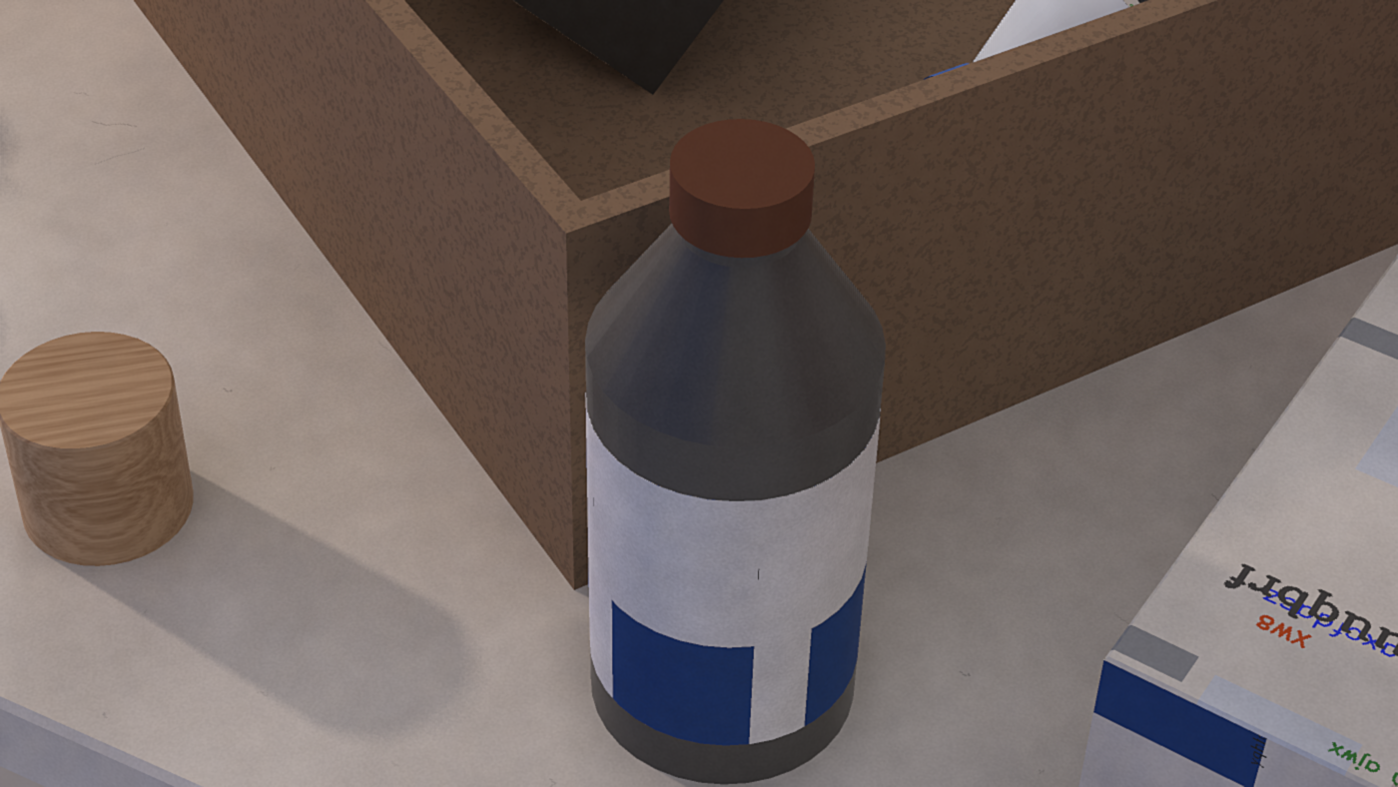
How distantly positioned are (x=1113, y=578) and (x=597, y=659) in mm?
144

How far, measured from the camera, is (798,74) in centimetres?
81.6

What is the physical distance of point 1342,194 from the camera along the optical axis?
0.730 m

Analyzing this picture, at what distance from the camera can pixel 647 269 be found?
1.767 ft

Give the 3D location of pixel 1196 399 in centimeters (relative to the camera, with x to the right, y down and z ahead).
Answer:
(14.0, 0.2, 71.1)

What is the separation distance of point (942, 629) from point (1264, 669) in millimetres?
121

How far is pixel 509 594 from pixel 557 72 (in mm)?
224

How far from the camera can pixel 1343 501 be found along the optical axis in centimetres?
57.8

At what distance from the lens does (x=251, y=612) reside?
64.6cm

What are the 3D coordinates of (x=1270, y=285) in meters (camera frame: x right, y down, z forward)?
(0.168, -0.032, 0.740)

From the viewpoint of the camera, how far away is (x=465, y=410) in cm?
68.2

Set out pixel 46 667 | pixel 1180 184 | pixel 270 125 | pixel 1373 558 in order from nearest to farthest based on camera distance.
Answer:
1. pixel 1373 558
2. pixel 46 667
3. pixel 1180 184
4. pixel 270 125

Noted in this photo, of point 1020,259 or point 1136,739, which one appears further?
point 1020,259

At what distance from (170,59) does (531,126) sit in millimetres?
125

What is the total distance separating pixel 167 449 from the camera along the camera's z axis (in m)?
0.647

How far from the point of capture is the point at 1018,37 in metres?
0.748

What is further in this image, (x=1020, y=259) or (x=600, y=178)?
(x=600, y=178)

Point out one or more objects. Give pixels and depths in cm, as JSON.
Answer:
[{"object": "cylinder", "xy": [96, 447], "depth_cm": 62.9}]
